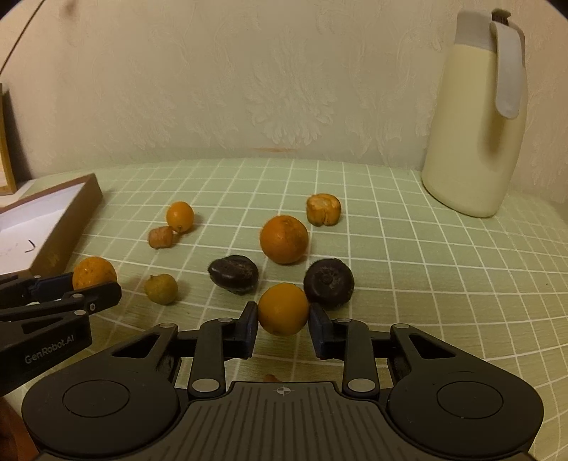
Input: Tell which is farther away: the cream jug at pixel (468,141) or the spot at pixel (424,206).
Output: spot at pixel (424,206)
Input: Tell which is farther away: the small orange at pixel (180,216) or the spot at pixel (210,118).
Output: spot at pixel (210,118)
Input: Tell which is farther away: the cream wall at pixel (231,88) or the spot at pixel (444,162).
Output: cream wall at pixel (231,88)
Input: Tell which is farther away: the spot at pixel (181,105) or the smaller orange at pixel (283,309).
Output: spot at pixel (181,105)
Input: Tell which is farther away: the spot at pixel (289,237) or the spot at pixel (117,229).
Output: spot at pixel (117,229)
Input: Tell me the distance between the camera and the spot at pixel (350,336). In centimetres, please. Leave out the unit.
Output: 8.5
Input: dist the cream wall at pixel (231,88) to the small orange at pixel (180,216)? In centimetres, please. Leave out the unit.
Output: 24.3
